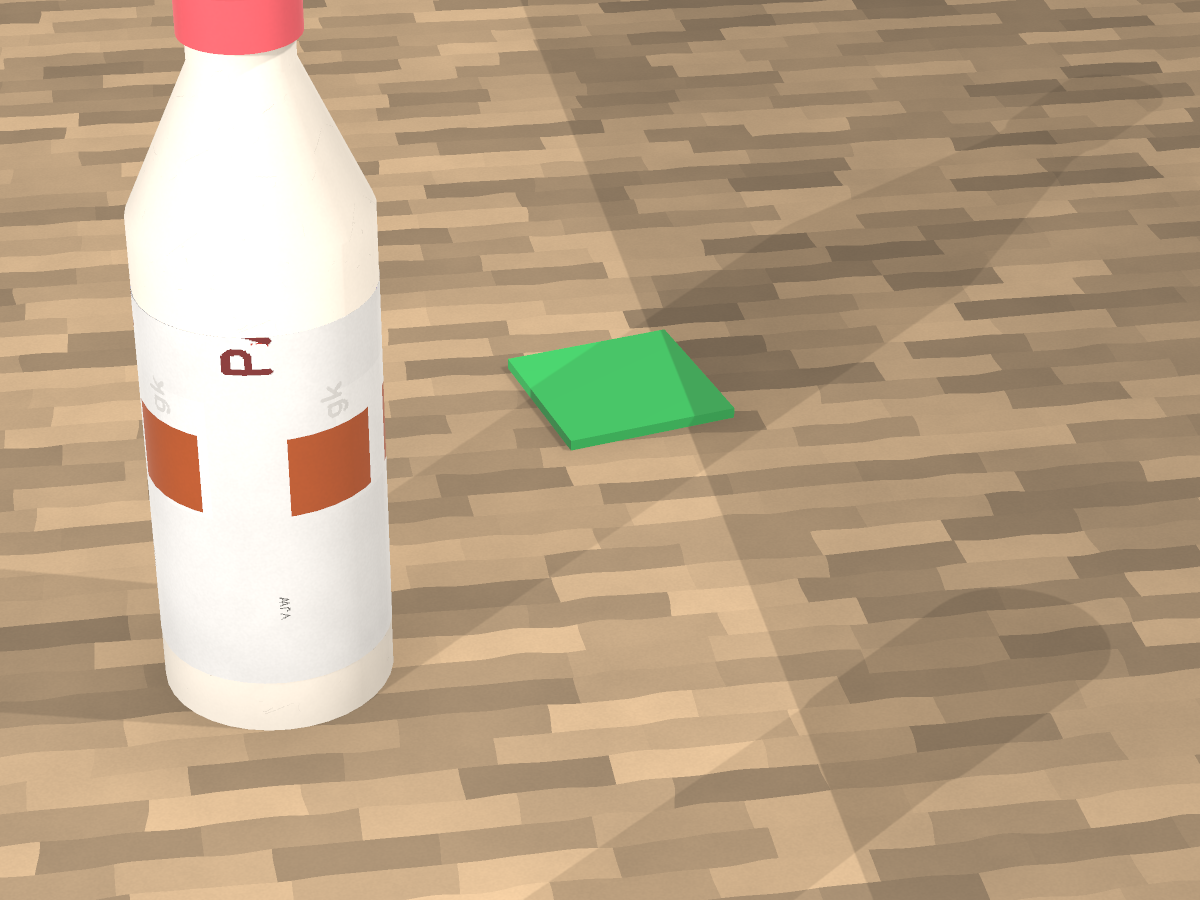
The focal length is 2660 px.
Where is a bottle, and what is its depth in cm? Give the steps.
Location: (261, 381)
Edge pixels: (138, 369), (382, 358)
Span in the image = sqrt((382 - 138)^2 + (369 - 358)^2) = 244 px
Actual span ≈ 5.9 cm
Distance from the camera = focal length * actual span / span in the image = 2660 * 5.9 / 244 = 64.3 cm
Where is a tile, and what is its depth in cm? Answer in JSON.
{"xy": [619, 389], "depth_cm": 83.2}
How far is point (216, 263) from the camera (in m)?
0.617
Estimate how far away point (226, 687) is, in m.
0.682
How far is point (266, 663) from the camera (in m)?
0.676
